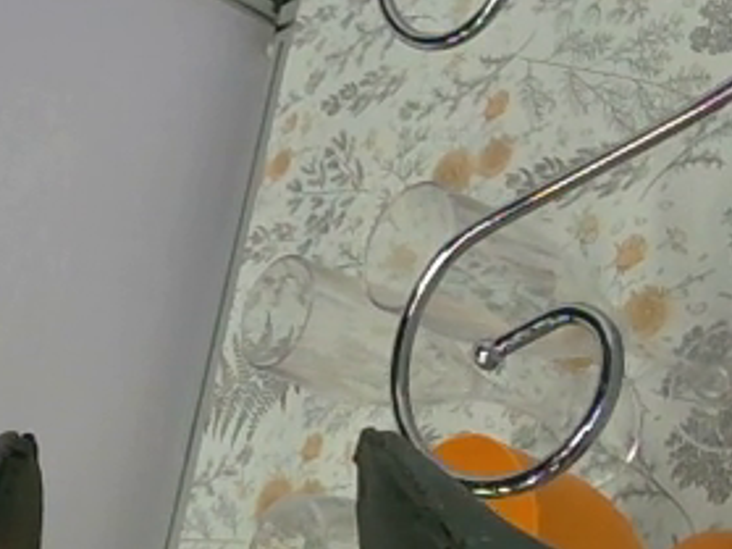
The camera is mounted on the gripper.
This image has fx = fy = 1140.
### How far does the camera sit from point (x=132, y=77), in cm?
From the lens, point (x=132, y=77) is about 102.4 cm away.

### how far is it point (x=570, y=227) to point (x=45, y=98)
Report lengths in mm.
The direct distance between point (x=570, y=227) and point (x=45, y=98) works out to 503 mm.

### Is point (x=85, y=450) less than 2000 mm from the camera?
Yes

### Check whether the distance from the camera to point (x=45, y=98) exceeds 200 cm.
No

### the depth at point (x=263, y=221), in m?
In this image, the depth of point (x=263, y=221) is roughly 0.954 m.

